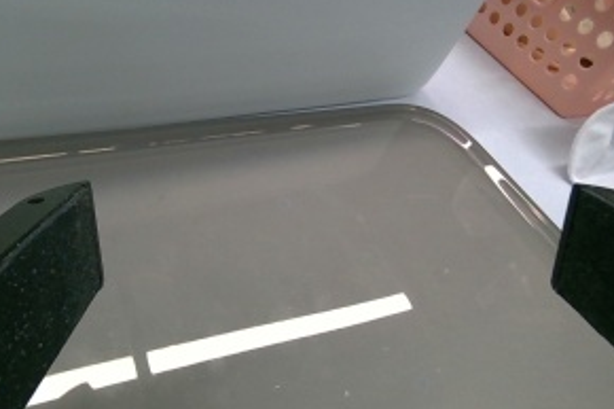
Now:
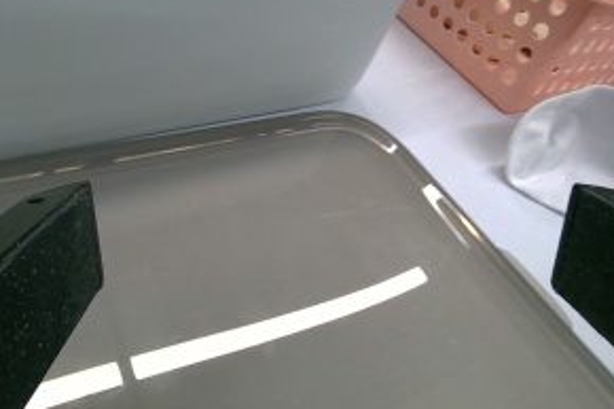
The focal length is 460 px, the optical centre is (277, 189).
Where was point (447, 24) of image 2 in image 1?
[507, 30]
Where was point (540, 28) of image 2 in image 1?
[605, 36]
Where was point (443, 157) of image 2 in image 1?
[508, 154]
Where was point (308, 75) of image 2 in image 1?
[391, 69]
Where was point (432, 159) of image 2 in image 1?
[499, 155]
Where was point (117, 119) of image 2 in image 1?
[228, 99]
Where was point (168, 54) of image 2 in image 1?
[283, 41]
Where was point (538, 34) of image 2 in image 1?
[601, 43]
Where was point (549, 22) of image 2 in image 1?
out of view
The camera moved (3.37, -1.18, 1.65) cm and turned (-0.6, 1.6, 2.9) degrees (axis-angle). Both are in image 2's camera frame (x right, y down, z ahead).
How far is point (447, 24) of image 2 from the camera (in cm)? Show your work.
Match in image 1: (507, 30)
Lens distortion: small
Without the rotation = (507, 30) rotated by (0.6, -1.6, -2.9) degrees = (484, 16)
Disparity in x = 484 − 447 = 37 px
Pixels from centre = 484 − 277 = 207 px
Depth = (focal length × move right − pixels from centre × move ahead) ÷ disparity = (460 × 3.37 − 207 × 1.65) ÷ 37 = (1550.2 − 341.55) ÷ 37 = 1208.65 ÷ 37 = 32.7 cm
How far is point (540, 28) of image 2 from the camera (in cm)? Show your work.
Match in image 1: (605, 36)
Lens distortion: small
Without the rotation = (605, 36) rotated by (0.6, -1.6, -2.9) degrees = (579, 18)
Disparity in x = 579 − 540 = 39 px
Pixels from centre = 579 − 277 = 302 px
Depth = (focal length × move right − pixels from centre × move ahead) ÷ disparity = (460 × 3.37 − 302 × 1.65) ÷ 39 = (1550.2 − 498.3) ÷ 39 = 1051.9 ÷ 39 = 27.0 cm
